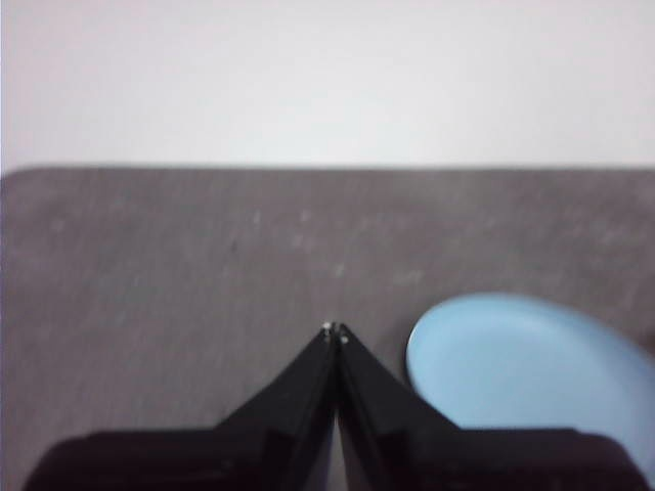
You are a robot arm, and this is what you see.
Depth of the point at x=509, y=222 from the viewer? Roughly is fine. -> The depth is 66cm.
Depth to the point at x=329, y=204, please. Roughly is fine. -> Close to 67cm.
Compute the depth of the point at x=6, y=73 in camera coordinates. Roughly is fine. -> Approximately 66cm.
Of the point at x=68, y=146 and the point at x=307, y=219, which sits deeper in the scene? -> The point at x=68, y=146 is further away.
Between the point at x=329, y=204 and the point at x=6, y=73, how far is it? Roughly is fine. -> ~49cm
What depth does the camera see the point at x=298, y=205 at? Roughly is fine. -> 66cm.
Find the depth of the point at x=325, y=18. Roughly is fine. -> It's about 70cm away.
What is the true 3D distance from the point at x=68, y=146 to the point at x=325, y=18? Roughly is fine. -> It comes to 44cm.
